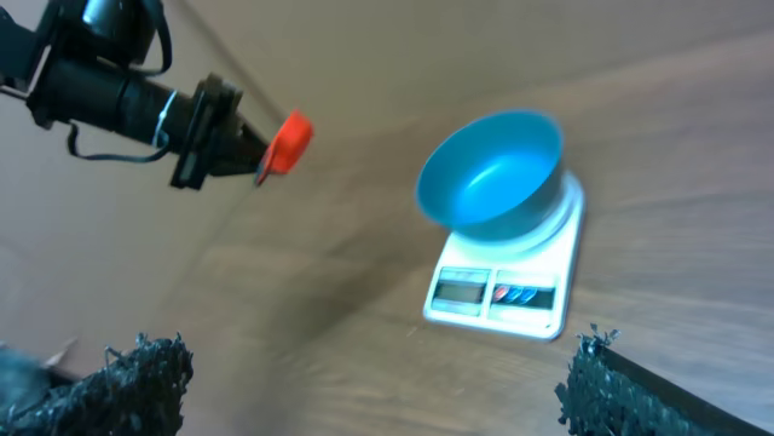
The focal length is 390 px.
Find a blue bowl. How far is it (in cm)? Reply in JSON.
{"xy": [490, 177], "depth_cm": 50.0}
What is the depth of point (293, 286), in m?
0.67
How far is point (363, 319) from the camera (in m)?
0.53
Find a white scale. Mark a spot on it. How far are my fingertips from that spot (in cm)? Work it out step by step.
Where the fingertips would meet: at (382, 360), depth ≈ 9.5 cm
White scale: at (501, 282), depth ≈ 42.0 cm
Forward = object depth - fingertip depth = 42.0 - 9.5 = 32.5 cm
Right of the fingertips ≈ 12.6 cm
Down from the fingertips ≈ 3.6 cm
Distance = √(forward² + right² + down²) = √(32.5² + 12.6² + 3.6²) = 35.0 cm
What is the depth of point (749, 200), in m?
0.35
